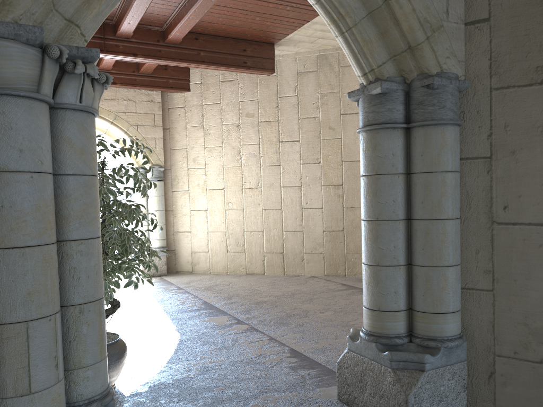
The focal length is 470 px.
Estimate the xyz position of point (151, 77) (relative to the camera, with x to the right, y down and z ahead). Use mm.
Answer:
(-1839, -2273, 7224)

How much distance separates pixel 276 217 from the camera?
7226 millimetres

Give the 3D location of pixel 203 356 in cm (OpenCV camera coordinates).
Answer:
(-52, 100, 356)

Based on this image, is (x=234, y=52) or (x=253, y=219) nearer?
(x=234, y=52)

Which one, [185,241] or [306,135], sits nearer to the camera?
[306,135]

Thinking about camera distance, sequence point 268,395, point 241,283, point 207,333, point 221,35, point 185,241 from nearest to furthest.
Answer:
1. point 268,395
2. point 207,333
3. point 221,35
4. point 241,283
5. point 185,241

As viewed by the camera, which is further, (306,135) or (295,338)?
(306,135)

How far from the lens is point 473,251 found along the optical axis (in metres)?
2.45

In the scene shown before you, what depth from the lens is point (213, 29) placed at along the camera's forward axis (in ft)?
19.4

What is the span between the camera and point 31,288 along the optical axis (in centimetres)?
147

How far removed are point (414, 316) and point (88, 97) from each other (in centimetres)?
181

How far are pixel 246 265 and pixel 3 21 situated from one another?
6137 millimetres

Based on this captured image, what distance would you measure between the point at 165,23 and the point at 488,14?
4274mm

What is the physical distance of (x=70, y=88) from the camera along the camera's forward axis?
5.35 ft

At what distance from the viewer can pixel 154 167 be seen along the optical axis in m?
7.40

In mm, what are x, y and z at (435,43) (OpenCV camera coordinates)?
(788, -873, 2255)

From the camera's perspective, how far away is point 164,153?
7724 millimetres

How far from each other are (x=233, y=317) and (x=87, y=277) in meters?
3.12

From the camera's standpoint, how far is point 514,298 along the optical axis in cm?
235

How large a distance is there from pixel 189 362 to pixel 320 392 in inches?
42.9

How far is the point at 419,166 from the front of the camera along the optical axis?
2.32 m

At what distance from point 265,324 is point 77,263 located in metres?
2.96

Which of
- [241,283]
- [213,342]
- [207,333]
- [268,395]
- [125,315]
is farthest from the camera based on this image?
[241,283]
